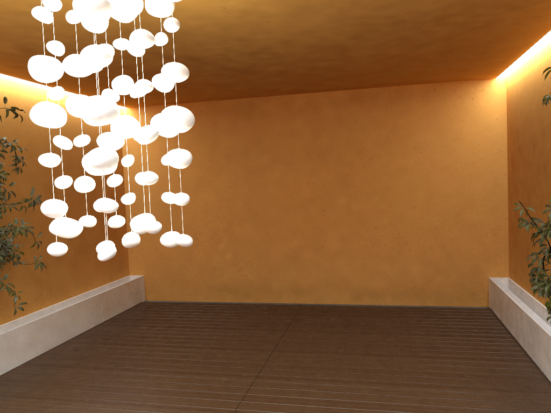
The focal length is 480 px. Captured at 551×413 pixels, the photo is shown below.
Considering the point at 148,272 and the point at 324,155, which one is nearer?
the point at 324,155

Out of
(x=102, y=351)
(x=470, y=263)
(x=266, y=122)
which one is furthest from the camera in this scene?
(x=266, y=122)

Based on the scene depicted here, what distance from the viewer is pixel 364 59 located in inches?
194

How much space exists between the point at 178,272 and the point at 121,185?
1598 mm

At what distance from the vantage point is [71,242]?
6.12m

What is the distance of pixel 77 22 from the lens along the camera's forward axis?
230cm

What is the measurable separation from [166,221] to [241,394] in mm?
3815

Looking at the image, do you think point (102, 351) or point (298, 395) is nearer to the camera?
point (298, 395)

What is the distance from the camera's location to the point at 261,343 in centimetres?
525

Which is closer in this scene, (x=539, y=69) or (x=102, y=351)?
(x=539, y=69)

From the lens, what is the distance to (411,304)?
21.5 ft

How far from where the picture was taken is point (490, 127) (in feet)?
20.4

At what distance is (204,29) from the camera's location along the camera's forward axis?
3.75 meters

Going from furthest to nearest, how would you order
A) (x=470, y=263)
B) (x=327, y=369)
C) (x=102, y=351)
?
1. (x=470, y=263)
2. (x=102, y=351)
3. (x=327, y=369)

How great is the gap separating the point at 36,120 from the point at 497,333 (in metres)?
5.09

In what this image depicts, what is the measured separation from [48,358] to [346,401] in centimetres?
321

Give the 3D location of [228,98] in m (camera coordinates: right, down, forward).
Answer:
(-0.67, -1.55, 6.84)

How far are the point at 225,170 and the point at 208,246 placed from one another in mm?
1178

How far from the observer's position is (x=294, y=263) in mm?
6894

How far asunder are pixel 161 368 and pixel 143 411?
88 cm

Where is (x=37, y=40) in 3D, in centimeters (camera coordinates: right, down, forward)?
(-193, -135, 387)

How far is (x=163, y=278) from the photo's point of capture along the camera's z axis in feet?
24.2

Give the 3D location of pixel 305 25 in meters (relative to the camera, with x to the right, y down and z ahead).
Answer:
(0.24, -1.42, 3.75)
